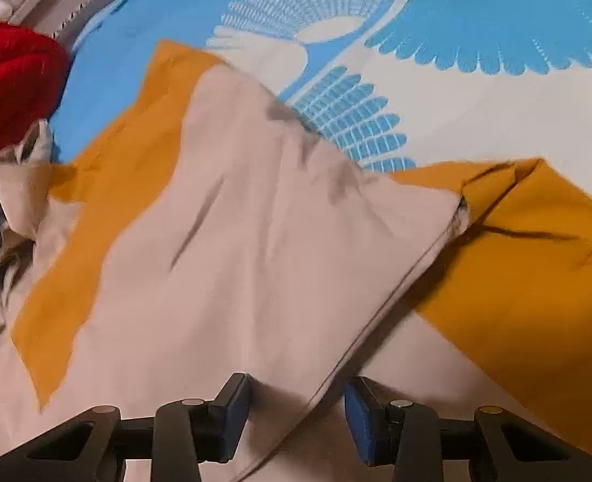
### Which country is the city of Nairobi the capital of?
Nairobi is the capital of Kenya.

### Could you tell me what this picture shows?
It shows a close view of a folded beige cloth with mustard-yellow sections lying on a blue and white patterned fabric, with a dark gripper at the bottom edge.

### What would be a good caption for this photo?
A gripper reaches toward a rumpled beige and mustard cloth on a patterned surface.

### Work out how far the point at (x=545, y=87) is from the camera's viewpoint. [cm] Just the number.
17.0

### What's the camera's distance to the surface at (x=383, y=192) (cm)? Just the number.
16.1

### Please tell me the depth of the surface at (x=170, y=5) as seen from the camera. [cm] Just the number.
46.2

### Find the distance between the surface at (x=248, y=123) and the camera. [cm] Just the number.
19.5

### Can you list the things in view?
There is a beige and mustard cloth, a blue and white patterned fabric, a bit of red material at the upper left, and two dark gripper fingers.

